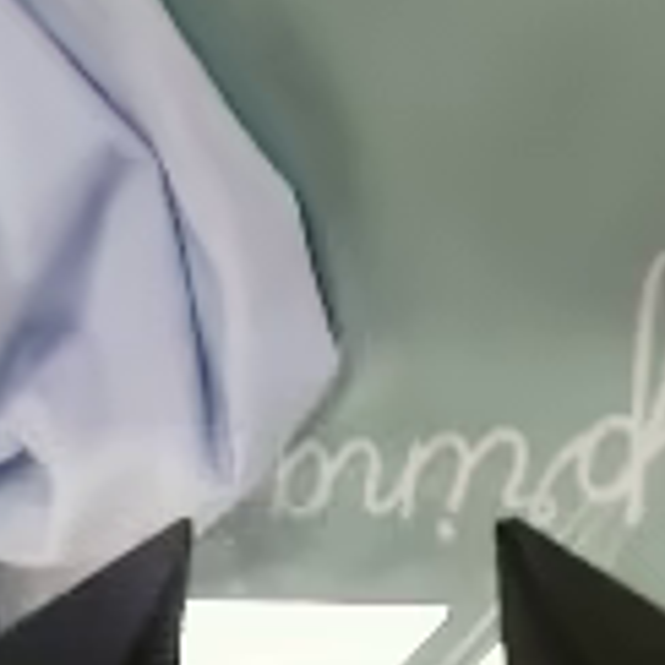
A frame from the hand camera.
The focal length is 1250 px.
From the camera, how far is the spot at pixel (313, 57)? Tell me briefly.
Maybe 21.4 centimeters.
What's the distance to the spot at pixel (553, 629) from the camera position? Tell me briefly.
16.4 centimeters from the camera.
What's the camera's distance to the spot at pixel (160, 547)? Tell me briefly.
Approximately 17.9 centimeters.
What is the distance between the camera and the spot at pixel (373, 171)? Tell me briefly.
About 21.6 centimeters.
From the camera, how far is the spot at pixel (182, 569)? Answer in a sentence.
I'd say 18.0 centimeters.
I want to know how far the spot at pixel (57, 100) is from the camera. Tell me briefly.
22.0 centimeters, roughly.
